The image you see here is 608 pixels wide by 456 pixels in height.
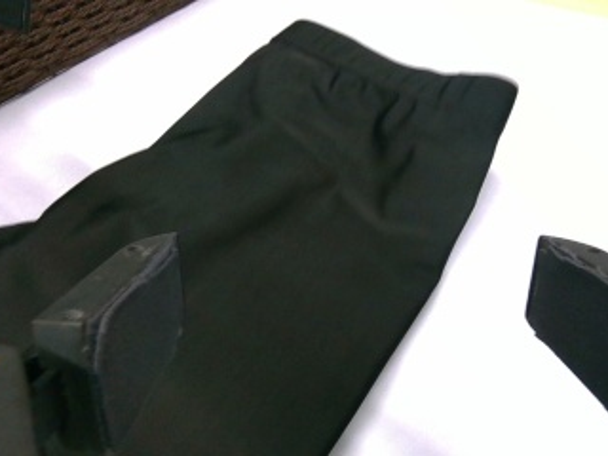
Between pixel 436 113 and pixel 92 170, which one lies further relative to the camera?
pixel 92 170

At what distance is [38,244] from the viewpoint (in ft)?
0.780

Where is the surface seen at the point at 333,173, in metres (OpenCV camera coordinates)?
(0.017, -0.031, 0.234)

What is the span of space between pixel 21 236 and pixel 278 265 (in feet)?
0.504

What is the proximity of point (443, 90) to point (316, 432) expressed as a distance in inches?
7.66

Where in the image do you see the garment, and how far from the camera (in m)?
(316, 208), 0.228 m

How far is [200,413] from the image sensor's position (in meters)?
0.174

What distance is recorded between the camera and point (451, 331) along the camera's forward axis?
0.615ft

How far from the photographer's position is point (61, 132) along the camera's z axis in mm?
305

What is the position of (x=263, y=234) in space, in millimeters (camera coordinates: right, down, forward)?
(-21, 3, 219)

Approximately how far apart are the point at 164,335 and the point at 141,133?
9.58 inches

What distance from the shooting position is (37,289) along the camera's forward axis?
22.2 cm

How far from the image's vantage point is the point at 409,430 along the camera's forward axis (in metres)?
0.166

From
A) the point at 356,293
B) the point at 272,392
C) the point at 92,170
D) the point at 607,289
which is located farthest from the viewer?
the point at 92,170

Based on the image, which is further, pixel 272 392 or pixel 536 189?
pixel 536 189

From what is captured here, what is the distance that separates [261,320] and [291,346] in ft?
0.064

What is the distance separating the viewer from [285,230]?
22.1cm

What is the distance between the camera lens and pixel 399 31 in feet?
1.096
